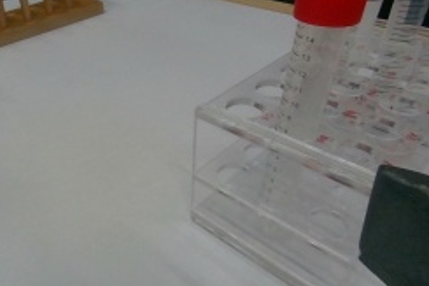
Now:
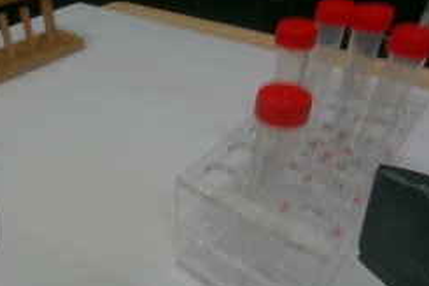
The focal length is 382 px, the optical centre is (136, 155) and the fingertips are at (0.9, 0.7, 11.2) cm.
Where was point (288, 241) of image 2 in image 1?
[326, 175]
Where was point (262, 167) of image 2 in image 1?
[299, 84]
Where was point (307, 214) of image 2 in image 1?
[350, 149]
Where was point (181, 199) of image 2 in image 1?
[199, 136]
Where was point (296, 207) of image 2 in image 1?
[337, 142]
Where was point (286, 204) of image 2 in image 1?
[324, 137]
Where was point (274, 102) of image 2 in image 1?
out of view
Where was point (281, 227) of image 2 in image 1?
[318, 159]
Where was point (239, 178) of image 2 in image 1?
[268, 111]
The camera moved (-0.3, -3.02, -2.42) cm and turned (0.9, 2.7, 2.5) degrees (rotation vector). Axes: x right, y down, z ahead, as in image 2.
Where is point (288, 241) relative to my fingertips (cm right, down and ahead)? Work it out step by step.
Match in image 1: (326, 175)
Lens distortion: small
Corrected for the turn = (326, 175) rotated by (-0.9, -2.7, -2.5) degrees = (305, 173)
Parallax in y = 173 - 241 = -68 px
Pixels from centre = 173 - 155 = 18 px
Depth = (focal length * move down - pixels from centre * move ahead) / parallax = (382 * (-3.02) - 18 * (-2.42)) / (-68) = (-1153.64 - (-43.56)) / (-68) = -1110.08 / (-68) = 16.3 cm
Right of the camera = (x - centre x) * depth / focal length = (288 - 136) * 16.3 / 382 = 6.5 cm
Down from the camera = (y - centre y) * depth / focal length = (241 - 155) * 16.3 / 382 = 3.7 cm
Offset = (right, down, depth) - fingertips = (6.5, 3.7, 16.3) - (0.9, 0.7, 11.2) = (5.6, 3.0, 5.1) cm
Between the fingers? no
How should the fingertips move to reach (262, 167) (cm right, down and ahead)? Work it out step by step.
Match in image 1: (299, 84)
Lens distortion: small
Corrected for the turn = (299, 84) rotated by (-0.9, -2.7, -2.5) degrees = (275, 85)
Parallax in y = 85 - 167 = -82 px
Pixels from centre = 85 - 155 = -70 px
Depth = (focal length * move down - pixels from centre * move ahead) / parallax = (382 * (-3.02) - (-70) * (-2.42)) / (-82) = (-1153.64 - 169.4) / (-82) = -1323.04 / (-82) = 16.1 cm
Right of the camera = (x - centre x) * depth / focal length = (262 - 136) * 16.1 / 382 = 5.3 cm
Down from the camera = (y - centre y) * depth / focal length = (167 - 155) * 16.1 / 382 = 0.5 cm
Offset = (right, down, depth) - fingertips = (5.3, 0.5, 16.1) - (0.9, 0.7, 11.2) = (4.4, -0.2, 4.9) cm
Between the fingers? no
